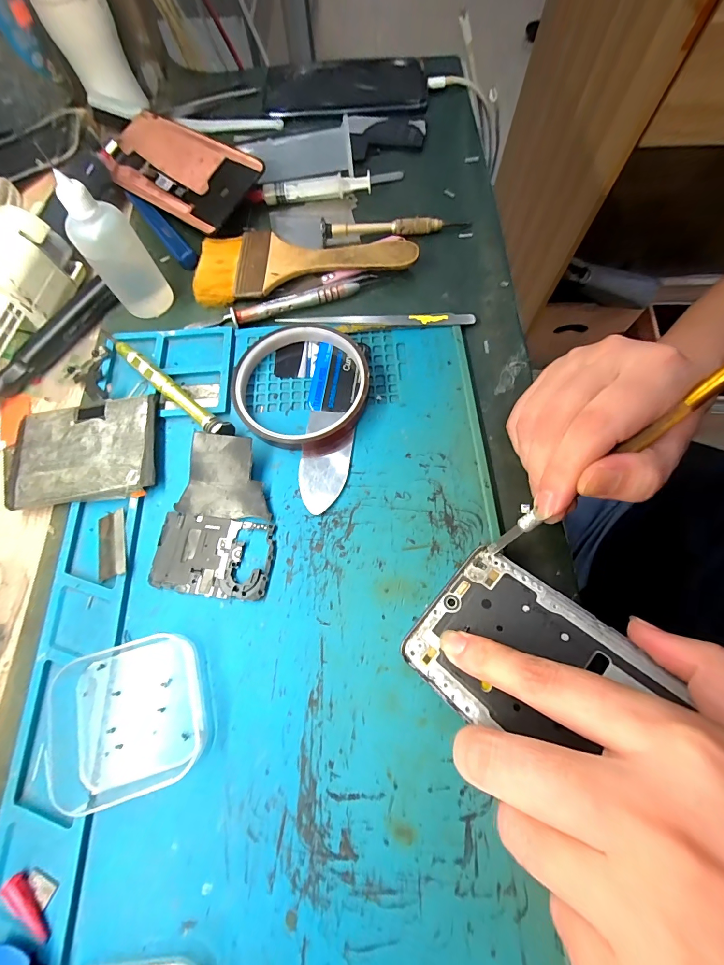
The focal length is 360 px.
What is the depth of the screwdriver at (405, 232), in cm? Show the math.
Edge pixels: (321, 232), (470, 225)
Actual size parallel to the image plane ≈ 11.5 cm
Size in the image = √((470 − 321)² + (232 − 225)²) = 149 px
Depth = focal length × actual size ÷ size in the image = 360 × 11.5 ÷ 149 = 27.8 cm
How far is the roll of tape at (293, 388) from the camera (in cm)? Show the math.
Edge pixels: (230, 389), (369, 389)
Actual size parallel to the image plane ≈ 8.9 cm
Size in the image = 369 − 230 = 139 px
Depth = focal length × actual size ÷ size in the image = 360 × 8.9 ÷ 139 = 23.1 cm
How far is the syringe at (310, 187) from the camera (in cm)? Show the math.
Edge pixels: (248, 197), (371, 183)
Actual size parallel to the image plane ≈ 10.1 cm
Size in the image = √((371 − 248)² + (197 − 183)²) = 124 px
Depth = focal length × actual size ÷ size in the image = 360 × 10.1 ÷ 124 = 29.3 cm
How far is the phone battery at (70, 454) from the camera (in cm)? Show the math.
Edge pixels: (3, 463), (155, 444)
Actual size parallel to the image plane ≈ 9.3 cm
Size in the image = √((155 − 3)² + (463 − 444)²) = 153 px
Depth = focal length × actual size ÷ size in the image = 360 × 9.3 ÷ 153 = 21.9 cm
